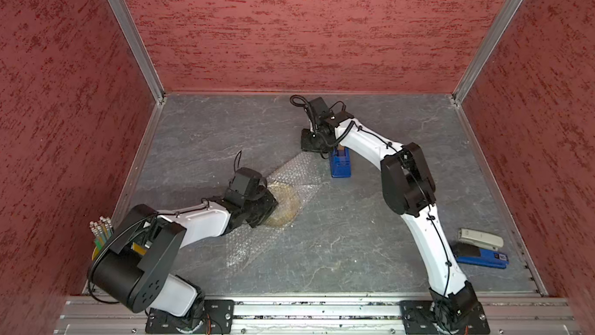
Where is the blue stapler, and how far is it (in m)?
(487, 258), 0.819 m
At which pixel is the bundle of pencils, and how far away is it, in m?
(101, 229), 0.715 m
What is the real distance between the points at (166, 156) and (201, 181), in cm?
16.5
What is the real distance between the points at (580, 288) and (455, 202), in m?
0.320
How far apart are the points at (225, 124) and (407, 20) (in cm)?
71.3
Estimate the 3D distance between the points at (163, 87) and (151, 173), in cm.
39.0
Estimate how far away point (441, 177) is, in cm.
100.9
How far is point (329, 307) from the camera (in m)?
0.779
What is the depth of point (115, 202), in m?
0.993
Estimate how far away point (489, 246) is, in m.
0.851
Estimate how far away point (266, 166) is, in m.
1.031
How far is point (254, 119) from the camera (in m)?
1.157
